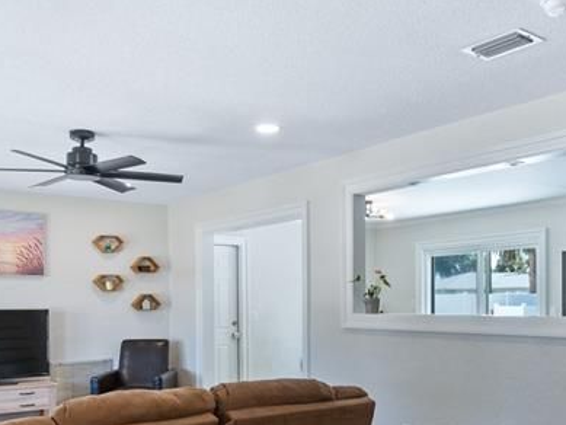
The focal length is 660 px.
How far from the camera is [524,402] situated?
368 centimetres

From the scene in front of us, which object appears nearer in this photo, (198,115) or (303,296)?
(198,115)

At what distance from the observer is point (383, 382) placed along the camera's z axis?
15.3 ft

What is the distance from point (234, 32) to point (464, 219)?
19.2ft

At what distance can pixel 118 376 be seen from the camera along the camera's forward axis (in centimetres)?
674

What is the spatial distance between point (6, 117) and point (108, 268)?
3.23 m

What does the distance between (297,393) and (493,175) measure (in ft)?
12.4

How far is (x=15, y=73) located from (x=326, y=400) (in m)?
2.22

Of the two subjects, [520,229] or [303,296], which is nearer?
[303,296]

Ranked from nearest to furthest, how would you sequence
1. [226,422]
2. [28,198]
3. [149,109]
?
1. [226,422]
2. [149,109]
3. [28,198]

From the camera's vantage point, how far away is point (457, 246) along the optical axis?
826 cm

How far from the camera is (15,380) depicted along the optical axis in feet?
20.6

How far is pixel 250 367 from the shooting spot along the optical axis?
7.84 metres

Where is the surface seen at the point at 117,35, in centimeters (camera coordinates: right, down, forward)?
(-70, -72, 302)

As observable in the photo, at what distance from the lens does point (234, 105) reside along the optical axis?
3965 mm

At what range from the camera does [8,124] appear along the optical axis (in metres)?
4.40

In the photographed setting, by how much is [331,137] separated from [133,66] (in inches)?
65.7

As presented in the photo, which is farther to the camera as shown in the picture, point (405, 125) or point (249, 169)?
point (249, 169)

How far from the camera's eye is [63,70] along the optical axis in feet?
11.3

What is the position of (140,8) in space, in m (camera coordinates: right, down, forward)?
(-0.54, -0.76, 2.76)

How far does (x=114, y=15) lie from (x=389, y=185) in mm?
2479

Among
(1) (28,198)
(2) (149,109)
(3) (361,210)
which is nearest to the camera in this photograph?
(2) (149,109)

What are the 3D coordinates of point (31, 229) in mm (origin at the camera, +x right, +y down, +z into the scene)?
(-2507, 216, 6824)
